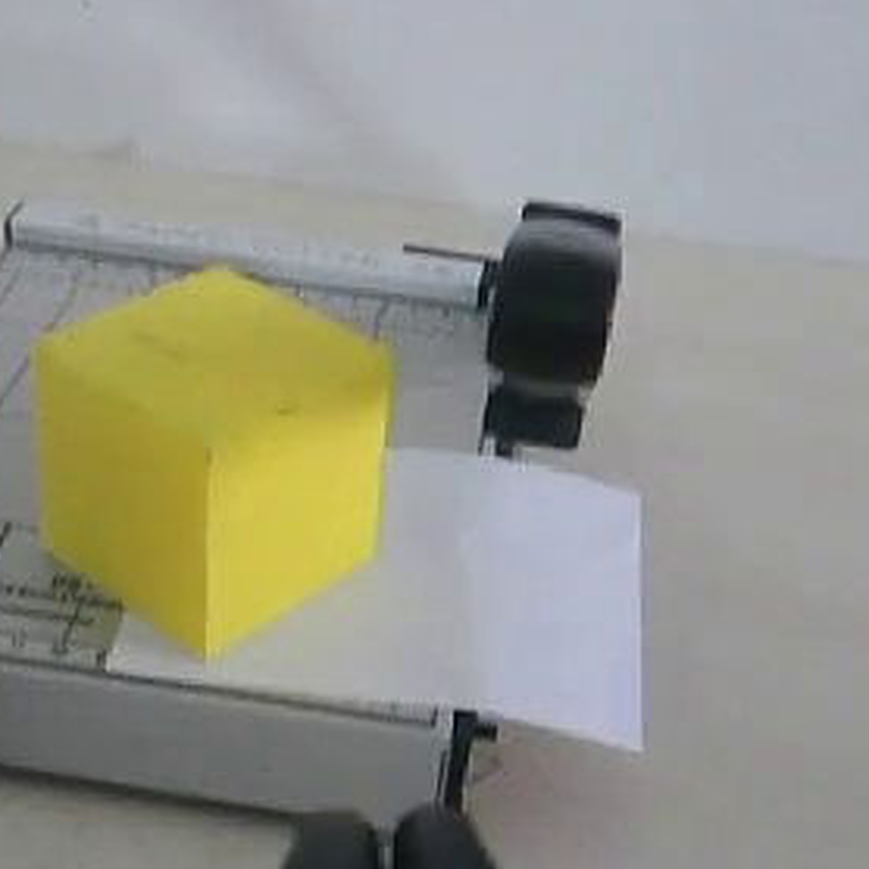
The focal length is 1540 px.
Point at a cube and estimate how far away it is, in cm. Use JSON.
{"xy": [210, 417], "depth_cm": 34.1}
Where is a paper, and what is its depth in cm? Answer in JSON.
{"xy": [498, 595], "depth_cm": 39.4}
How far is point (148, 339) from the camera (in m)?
0.368
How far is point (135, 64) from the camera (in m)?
0.660
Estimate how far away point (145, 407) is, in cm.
34.3
